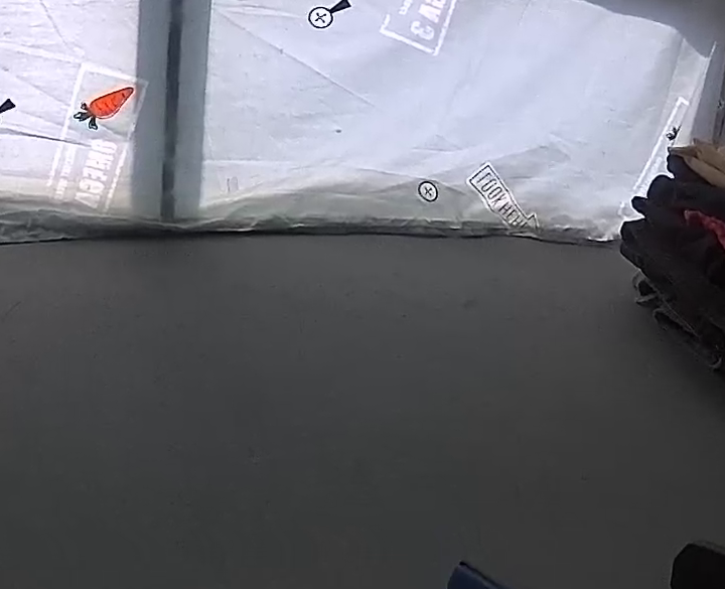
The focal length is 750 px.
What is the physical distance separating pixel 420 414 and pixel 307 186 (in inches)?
15.86

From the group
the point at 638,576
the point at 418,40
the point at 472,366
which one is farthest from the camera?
the point at 418,40

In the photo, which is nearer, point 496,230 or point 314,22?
point 314,22

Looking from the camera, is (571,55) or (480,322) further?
(571,55)

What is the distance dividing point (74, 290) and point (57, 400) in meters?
0.196

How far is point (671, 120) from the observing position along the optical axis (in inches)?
42.93

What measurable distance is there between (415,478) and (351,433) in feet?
0.229

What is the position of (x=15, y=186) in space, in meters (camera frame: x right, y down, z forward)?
(-0.411, -0.139, 0.837)

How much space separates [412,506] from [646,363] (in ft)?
1.340

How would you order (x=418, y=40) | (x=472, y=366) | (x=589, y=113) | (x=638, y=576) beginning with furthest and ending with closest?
(x=589, y=113)
(x=418, y=40)
(x=472, y=366)
(x=638, y=576)

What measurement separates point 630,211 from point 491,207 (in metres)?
0.253

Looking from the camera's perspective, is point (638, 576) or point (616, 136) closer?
point (638, 576)

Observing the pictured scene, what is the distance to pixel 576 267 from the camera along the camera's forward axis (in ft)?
3.406

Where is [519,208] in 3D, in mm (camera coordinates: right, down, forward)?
(234, -128, 1097)

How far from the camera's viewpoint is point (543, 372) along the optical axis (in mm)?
764

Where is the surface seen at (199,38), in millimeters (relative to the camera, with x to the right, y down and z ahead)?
(-174, -296, 817)

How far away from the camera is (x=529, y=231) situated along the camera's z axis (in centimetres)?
110.8

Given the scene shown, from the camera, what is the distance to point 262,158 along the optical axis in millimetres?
919

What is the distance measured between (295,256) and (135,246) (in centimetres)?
19.1

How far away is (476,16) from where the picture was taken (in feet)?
2.994

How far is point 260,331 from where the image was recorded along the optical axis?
738 millimetres

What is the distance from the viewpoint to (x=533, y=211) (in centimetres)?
110.6

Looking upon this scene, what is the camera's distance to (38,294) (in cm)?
73.2
